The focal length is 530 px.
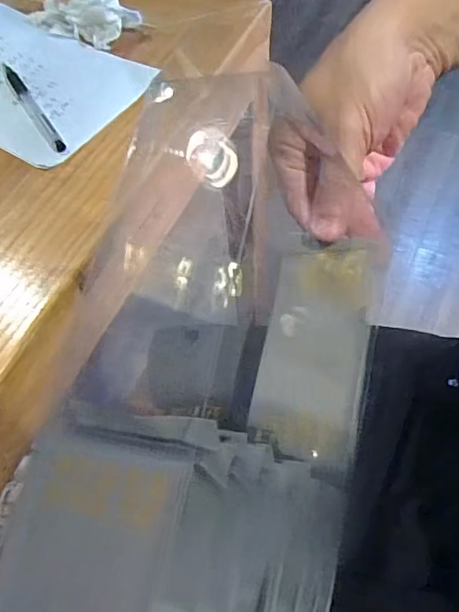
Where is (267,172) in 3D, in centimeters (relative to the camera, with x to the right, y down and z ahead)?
(2.3, -8.0, 31.7)

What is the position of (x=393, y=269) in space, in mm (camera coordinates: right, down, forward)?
(378, -84, 1231)

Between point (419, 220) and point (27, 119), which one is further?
point (419, 220)

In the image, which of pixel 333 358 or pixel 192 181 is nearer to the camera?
pixel 333 358

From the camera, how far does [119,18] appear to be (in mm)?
512

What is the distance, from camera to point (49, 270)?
14.98 inches

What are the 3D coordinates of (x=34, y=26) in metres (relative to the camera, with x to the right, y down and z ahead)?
(-0.191, -0.275, 0.525)

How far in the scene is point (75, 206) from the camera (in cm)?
40.9

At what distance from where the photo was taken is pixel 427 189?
1.347 metres

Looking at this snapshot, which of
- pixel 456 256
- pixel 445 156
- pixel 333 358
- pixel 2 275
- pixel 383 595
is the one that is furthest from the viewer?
pixel 445 156

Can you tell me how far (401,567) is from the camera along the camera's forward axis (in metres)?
0.332

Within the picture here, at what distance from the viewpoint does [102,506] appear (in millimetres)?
147

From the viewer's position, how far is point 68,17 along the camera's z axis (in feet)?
1.692

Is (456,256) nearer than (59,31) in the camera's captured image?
No

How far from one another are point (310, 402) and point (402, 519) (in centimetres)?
14.4

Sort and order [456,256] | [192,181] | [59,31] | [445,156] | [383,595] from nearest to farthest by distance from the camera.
[383,595] → [192,181] → [59,31] → [456,256] → [445,156]

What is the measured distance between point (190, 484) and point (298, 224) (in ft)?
0.652

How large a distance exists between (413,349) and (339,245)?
0.628 ft

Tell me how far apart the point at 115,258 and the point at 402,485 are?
26.6 cm

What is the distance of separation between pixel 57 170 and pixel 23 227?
0.189ft

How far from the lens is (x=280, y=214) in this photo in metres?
0.315

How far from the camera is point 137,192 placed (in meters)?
0.422

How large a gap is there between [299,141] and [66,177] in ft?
0.682
